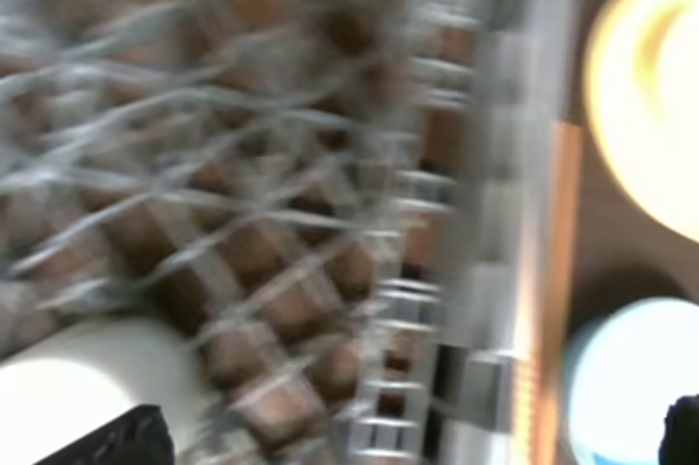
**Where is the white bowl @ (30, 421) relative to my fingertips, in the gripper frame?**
11.4cm to the left / 4.6cm down / 4.7cm forward

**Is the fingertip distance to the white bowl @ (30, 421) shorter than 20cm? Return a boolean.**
true

